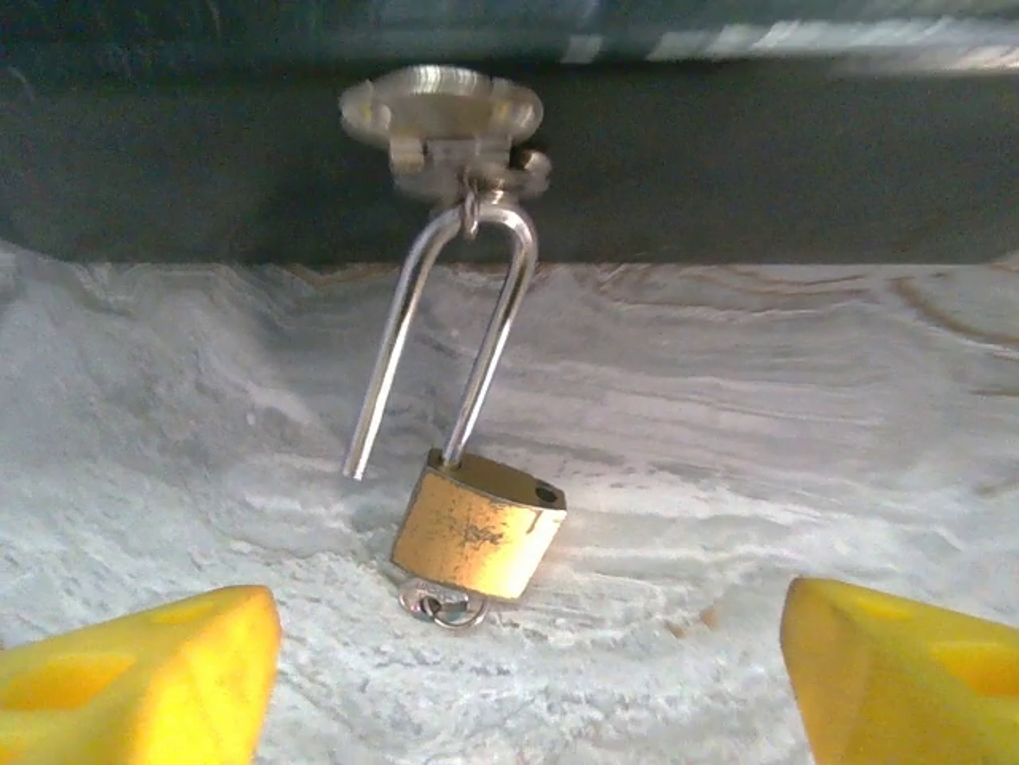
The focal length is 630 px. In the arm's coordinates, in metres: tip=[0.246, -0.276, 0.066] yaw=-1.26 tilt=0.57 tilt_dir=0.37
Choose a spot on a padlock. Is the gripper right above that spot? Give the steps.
Padlock: at (475, 528)
Spot straight below the gripper: (533, 572)
Error right in the picture: about -0.011 m
Error up in the picture: about 0.010 m
Picture right, in the arm's axes = (cos(yaw), sin(yaw)) = (cos(-1.26), sin(-1.26)) = (0.306, -0.952)
Picture up, in the arm's axes = (-sin(yaw), cos(yaw)) = (0.952, 0.306)
Move = error right * picture right + error up * picture up = -0.011 * (0.306, -0.952) + 0.010 * (0.952, 0.306) = (0.006, 0.014) m
New position = tip + move = (0.246, -0.276) + (0.006, 0.014) = (0.252, -0.262) m
Distance to move = sqrt(0.006^2 + 0.014^2) = 0.015 m
Lined up (within 0.02 m)? 0.015 < 0.02, so yes
